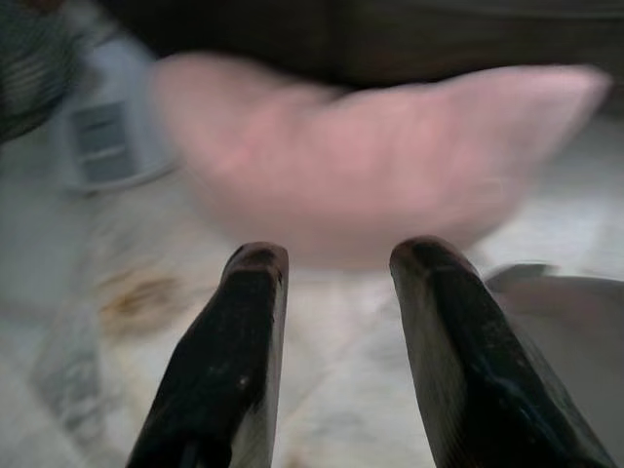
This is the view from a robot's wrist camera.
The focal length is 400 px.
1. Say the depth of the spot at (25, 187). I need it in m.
0.881
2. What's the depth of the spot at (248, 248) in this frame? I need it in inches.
3.4
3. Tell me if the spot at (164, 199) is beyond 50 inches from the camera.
No.
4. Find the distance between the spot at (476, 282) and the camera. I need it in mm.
72
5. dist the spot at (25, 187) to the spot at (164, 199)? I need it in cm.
33.5
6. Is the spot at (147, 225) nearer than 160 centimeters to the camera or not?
Yes.
